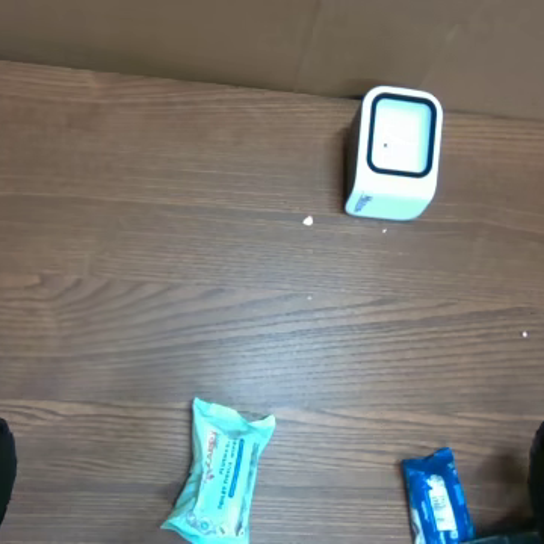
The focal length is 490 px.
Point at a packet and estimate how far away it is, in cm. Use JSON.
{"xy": [440, 520], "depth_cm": 45.7}
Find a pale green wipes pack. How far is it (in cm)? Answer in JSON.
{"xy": [209, 520], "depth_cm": 41.7}
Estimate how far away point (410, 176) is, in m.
0.52
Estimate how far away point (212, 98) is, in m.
0.58
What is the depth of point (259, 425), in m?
0.47
